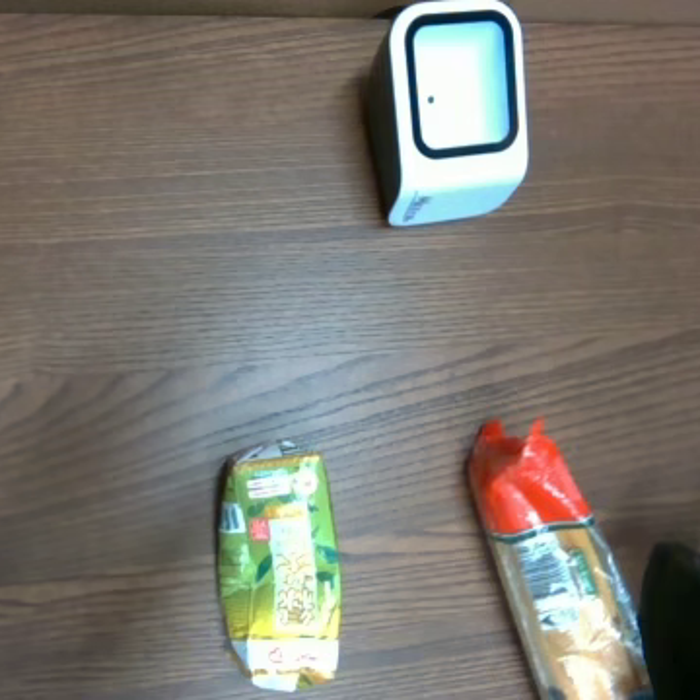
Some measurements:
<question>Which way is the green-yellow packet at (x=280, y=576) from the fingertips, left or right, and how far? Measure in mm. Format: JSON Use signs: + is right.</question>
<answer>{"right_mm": -13}</answer>
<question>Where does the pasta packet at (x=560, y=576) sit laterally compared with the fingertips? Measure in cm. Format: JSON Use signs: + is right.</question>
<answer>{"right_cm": 15.7}</answer>
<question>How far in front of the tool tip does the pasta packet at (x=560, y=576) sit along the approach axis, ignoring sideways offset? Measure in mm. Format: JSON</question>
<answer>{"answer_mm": 214}</answer>
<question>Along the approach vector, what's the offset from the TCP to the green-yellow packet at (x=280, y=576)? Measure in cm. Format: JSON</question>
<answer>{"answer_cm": 20.4}</answer>
